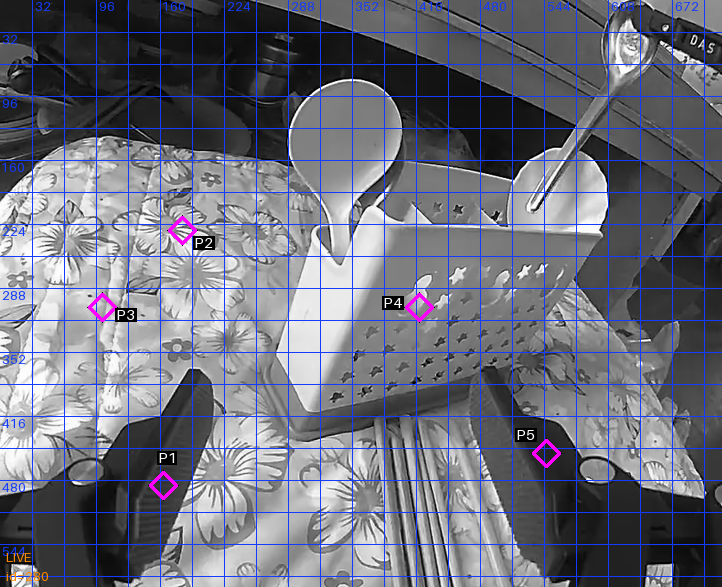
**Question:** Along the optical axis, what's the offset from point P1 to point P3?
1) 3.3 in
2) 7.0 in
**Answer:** 2

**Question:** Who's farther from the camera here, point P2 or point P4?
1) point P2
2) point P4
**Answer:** 1

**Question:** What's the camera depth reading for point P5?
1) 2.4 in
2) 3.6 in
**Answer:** 2

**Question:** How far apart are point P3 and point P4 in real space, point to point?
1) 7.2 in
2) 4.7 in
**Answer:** 1

